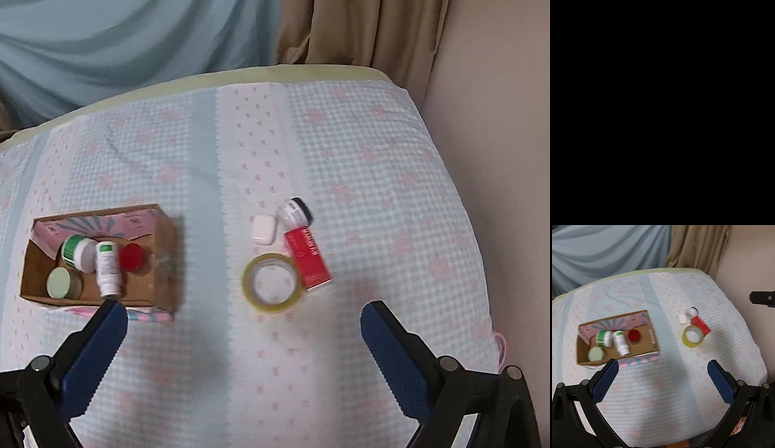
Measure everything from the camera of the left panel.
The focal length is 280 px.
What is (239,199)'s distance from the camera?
0.54 m

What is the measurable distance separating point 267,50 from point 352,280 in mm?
852

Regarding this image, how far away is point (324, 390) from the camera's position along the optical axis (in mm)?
381

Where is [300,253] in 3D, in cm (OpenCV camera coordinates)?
(4.1, 4.8, 44.8)

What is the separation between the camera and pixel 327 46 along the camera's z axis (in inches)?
26.84

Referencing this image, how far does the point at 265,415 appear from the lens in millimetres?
365

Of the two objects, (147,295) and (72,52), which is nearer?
(147,295)

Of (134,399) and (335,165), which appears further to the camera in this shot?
(335,165)

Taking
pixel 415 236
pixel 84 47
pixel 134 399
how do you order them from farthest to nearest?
pixel 84 47 > pixel 415 236 > pixel 134 399

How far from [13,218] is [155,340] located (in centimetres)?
59.3

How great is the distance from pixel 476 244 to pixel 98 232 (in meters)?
0.79

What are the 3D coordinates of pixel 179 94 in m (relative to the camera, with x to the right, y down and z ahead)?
(-0.256, -0.360, 0.676)

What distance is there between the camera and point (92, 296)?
0.45m

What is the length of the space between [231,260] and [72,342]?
41.9cm

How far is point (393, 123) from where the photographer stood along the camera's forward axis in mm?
611

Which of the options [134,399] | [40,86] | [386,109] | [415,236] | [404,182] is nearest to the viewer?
[134,399]

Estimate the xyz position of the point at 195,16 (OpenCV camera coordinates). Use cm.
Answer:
(-24.1, -69.2, 71.0)

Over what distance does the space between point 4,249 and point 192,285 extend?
1.983 feet

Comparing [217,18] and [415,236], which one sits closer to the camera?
[415,236]

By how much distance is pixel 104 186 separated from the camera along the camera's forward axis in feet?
1.85

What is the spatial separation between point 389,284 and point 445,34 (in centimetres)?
72.2

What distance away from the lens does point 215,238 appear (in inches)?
19.85

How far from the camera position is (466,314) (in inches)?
16.24
